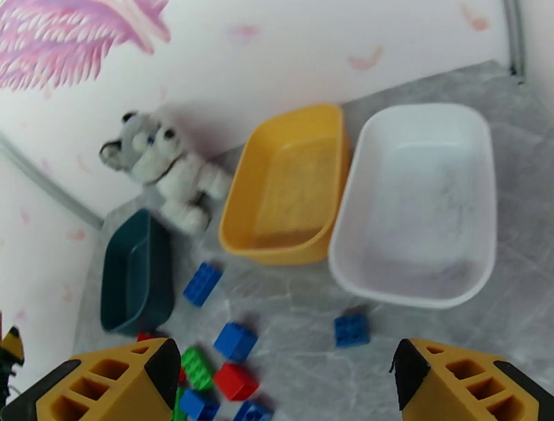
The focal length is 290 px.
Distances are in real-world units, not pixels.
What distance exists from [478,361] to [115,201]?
35.15 inches

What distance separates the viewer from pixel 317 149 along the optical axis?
18.09 inches

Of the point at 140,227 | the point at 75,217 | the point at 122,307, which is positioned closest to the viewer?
the point at 122,307

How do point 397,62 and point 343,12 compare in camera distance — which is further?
point 397,62

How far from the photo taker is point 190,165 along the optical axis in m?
0.460

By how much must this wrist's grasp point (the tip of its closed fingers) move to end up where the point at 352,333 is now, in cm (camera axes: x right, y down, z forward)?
(6.6, 7.2, 18.2)

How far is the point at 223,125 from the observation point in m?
0.549

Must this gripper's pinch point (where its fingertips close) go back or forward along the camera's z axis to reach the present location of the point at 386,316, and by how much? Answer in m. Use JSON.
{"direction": "forward", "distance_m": 0.192}

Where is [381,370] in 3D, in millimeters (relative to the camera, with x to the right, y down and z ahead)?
(99, 160, 252)

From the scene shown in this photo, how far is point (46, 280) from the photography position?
23.72 inches

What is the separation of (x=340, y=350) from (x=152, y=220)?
1.287 feet

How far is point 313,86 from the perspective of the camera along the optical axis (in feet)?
1.562

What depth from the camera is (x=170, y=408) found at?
0.074 m

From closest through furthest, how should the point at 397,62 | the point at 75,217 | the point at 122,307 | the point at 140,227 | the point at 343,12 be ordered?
the point at 343,12 < the point at 397,62 < the point at 122,307 < the point at 140,227 < the point at 75,217

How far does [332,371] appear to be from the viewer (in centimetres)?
27.6

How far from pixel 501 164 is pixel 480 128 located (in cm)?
6.9

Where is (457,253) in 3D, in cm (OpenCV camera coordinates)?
(18.7, 4.3, 27.2)

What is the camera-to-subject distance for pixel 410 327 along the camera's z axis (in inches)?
10.29

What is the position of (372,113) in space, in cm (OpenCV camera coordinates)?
(14.8, -16.6, 45.2)

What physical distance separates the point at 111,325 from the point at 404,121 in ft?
1.909

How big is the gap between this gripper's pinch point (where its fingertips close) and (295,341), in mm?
248

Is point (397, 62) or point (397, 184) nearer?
point (397, 184)

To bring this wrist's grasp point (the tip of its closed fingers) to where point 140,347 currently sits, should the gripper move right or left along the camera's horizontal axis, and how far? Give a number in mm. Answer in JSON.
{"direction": "left", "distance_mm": 49}

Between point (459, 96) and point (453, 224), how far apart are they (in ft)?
0.774

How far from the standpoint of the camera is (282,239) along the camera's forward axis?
1.315 ft

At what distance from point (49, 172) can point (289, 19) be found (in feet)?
2.591

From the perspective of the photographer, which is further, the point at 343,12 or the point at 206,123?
the point at 206,123
